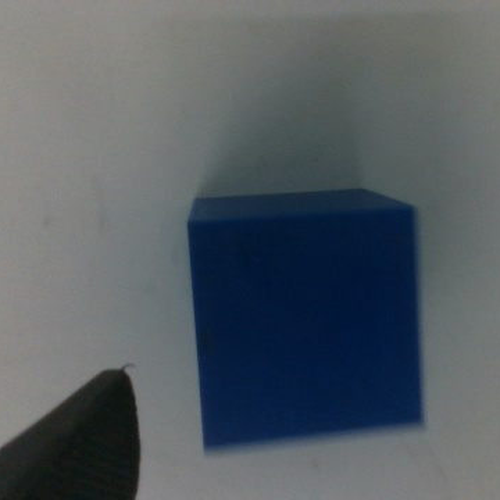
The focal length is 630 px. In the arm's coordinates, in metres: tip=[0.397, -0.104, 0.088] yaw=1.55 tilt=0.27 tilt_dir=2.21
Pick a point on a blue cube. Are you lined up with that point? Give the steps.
Blue cube: at (307, 320)
Spot straight below the gripper: (304, 372)
Gap right in the image ≈ 0.002 m
Gap up in the image ≈ 0.012 m
Image right, in the arm's axes = (cos(yaw), sin(yaw)) = (cos(1.55), sin(1.55)) = (0.021, 1.000)
Image up, in the arm's axes = (-sin(yaw), cos(yaw)) = (-1.000, 0.021)
Move = gap right × image right + gap up × image up = 0.002 × (0.021, 1.000) + 0.012 × (-1.000, 0.021) = (-0.012, 0.002) m
Goal = tip + move = (0.397, -0.104) + (-0.012, 0.002) = (0.385, -0.102) m
Distance to move = √((-0.012)² + 0.002²) = 0.012 m
Lined up (within 0.02 m)? 0.012 < 0.02, so yes
